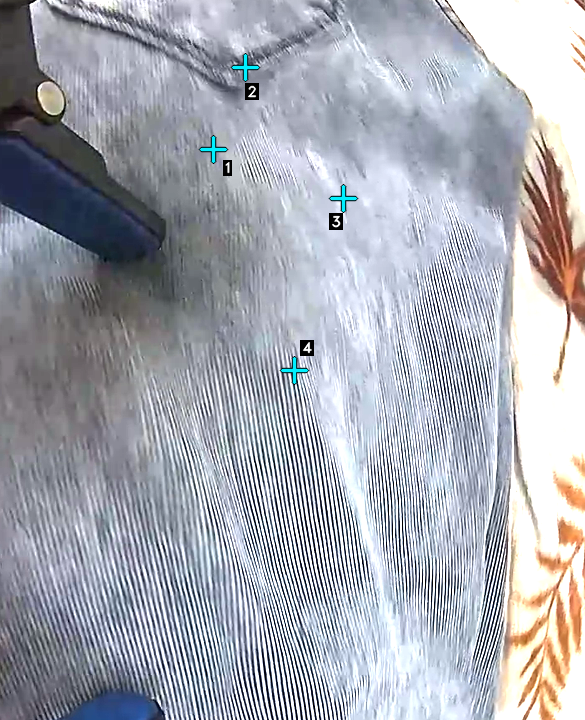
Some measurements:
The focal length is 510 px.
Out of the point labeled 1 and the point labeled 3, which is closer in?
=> the point labeled 1
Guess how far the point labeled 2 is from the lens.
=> 13.7 cm
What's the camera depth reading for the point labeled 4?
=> 12.9 cm
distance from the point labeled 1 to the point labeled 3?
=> 4.4 cm
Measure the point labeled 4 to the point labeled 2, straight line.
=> 9.4 cm
